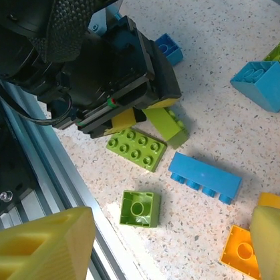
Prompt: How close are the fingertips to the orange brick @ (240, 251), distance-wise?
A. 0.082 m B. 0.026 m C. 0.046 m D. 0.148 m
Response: D

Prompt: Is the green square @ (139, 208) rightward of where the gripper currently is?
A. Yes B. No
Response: B

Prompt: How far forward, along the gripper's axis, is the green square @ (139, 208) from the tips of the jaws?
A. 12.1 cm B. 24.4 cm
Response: A

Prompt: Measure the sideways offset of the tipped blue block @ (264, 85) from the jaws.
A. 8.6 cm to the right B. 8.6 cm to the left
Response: A

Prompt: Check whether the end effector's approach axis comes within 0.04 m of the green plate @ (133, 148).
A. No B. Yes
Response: A

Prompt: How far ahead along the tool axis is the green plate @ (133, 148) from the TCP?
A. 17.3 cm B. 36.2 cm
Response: A

